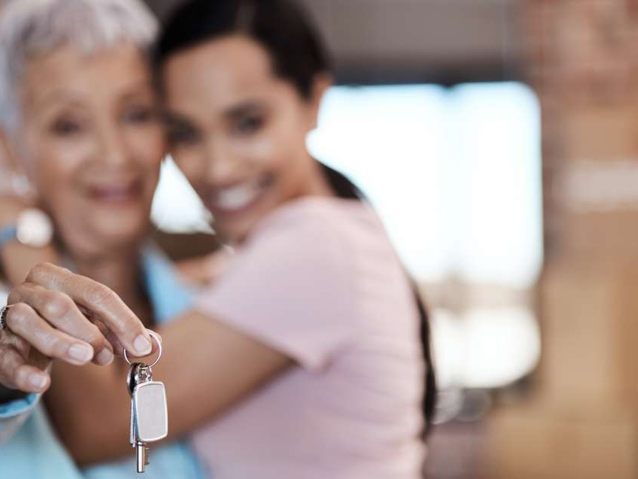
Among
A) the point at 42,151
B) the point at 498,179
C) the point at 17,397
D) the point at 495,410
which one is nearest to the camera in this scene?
the point at 17,397

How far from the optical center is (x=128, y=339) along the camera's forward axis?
430mm

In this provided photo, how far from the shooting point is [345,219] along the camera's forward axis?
0.99 metres

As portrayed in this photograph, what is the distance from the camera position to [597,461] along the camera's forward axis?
282cm

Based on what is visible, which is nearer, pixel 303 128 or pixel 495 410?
pixel 303 128

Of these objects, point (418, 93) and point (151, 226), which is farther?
point (418, 93)

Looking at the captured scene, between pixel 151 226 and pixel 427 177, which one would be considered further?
pixel 427 177

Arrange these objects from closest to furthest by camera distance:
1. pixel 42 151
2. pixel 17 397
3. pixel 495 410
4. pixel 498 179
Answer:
pixel 17 397, pixel 42 151, pixel 495 410, pixel 498 179

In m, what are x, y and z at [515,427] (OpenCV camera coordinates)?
(0.61, 0.58, 3.00)

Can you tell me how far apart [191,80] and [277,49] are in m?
0.10

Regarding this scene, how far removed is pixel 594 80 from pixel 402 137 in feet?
3.21

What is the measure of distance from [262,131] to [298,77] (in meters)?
0.09

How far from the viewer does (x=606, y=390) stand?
2.97 metres

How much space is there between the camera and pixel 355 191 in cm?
111

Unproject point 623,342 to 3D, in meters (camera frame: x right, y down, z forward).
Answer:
(0.91, 0.31, 2.94)

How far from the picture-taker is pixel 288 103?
1027mm

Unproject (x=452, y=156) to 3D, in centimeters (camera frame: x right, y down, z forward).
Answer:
(65, -41, 474)

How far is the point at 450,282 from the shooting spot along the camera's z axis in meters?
4.71

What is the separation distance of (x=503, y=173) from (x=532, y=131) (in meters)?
0.25

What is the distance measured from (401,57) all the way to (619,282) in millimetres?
2007

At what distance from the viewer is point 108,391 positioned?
78cm

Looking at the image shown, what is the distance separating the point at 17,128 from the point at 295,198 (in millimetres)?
301

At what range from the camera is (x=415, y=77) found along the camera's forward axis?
4674mm
